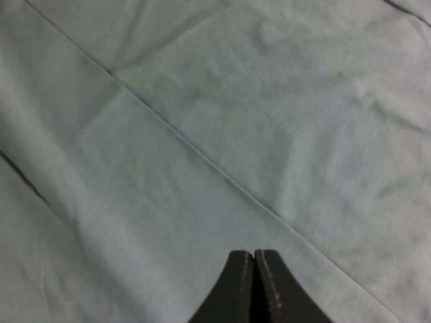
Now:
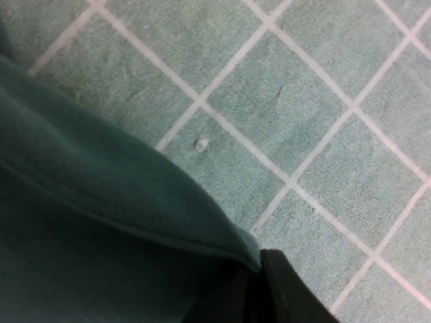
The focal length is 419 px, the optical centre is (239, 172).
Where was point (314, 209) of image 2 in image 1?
out of view
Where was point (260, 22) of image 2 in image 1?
out of view
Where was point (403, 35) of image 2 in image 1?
out of view
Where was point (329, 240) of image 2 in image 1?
out of view
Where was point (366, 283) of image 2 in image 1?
out of view
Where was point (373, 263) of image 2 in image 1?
out of view
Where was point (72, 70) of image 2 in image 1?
out of view
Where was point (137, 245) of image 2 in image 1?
out of view
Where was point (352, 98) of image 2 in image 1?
out of view
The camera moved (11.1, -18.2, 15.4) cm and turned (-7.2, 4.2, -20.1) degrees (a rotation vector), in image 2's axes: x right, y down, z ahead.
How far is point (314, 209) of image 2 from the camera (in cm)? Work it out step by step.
Same point in image 1: out of view, so can't triangulate
Depth ≈ 17.0 cm
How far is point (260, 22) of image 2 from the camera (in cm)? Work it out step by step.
Same point in image 1: out of view, so can't triangulate
Depth ≈ 16.2 cm
